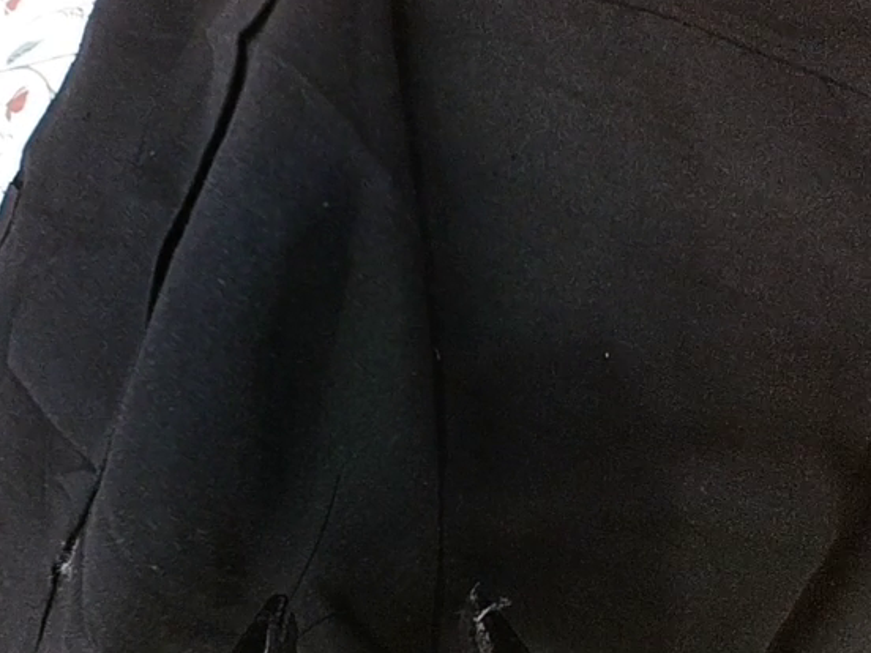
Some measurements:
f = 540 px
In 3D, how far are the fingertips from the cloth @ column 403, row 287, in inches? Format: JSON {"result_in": 2.7}
